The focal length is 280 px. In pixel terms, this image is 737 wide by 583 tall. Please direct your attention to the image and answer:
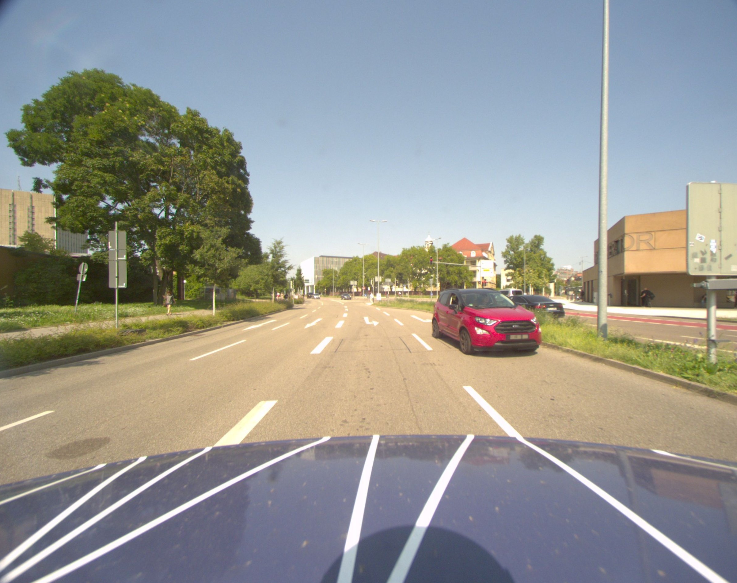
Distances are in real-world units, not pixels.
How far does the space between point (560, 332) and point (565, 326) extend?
247cm

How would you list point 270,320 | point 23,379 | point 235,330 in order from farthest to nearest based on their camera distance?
point 270,320 → point 235,330 → point 23,379

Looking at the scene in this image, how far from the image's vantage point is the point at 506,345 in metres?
6.19

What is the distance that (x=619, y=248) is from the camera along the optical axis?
24.9 m

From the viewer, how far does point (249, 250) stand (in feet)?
94.0

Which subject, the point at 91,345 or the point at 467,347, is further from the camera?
the point at 91,345

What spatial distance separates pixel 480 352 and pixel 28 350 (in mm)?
10731

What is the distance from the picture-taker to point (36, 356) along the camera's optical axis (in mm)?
6918

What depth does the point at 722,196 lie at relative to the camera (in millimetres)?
4565

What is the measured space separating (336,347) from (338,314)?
12.9 m

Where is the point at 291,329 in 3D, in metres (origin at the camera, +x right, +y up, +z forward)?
(-3.72, -1.87, 13.74)

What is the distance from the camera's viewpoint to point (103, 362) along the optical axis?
775cm

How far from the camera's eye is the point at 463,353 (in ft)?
22.1

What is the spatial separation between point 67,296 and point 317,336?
27.9m

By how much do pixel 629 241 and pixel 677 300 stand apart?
23.4 feet

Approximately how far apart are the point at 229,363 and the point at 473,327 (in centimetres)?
619

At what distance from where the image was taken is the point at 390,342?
30.4 ft

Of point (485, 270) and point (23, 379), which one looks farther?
point (485, 270)

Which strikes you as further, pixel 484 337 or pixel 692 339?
pixel 692 339

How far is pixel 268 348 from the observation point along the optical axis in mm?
9113

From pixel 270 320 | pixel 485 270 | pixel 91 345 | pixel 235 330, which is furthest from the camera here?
pixel 485 270

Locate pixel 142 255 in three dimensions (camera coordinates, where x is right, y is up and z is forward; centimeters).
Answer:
(-1719, 271, 2182)

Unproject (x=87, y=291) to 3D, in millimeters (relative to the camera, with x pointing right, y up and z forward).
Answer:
(-27312, 7, 27995)
